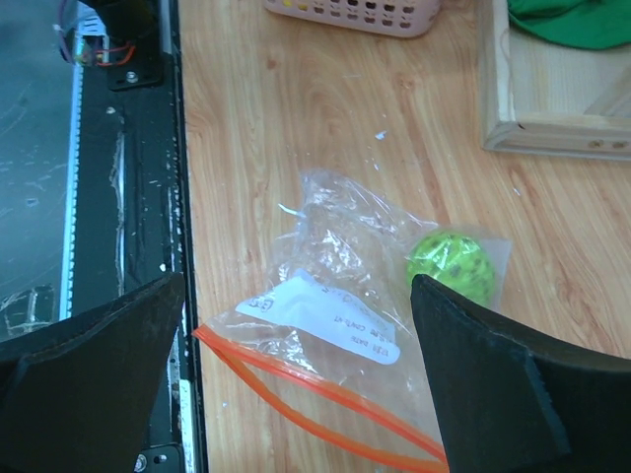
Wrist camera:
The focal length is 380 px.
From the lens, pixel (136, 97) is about 48.1 cm away.
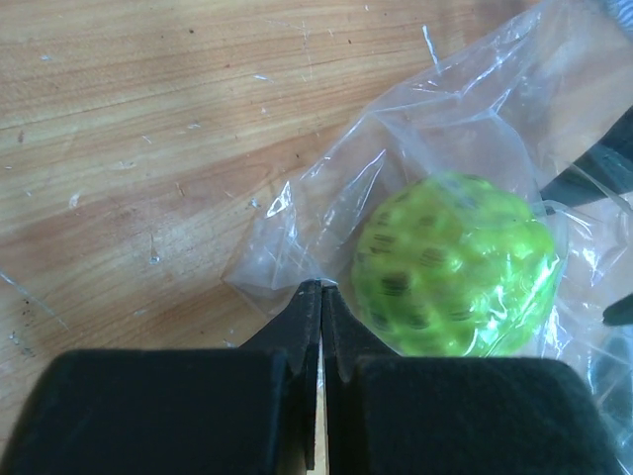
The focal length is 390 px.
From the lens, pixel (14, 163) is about 9.8 cm away.
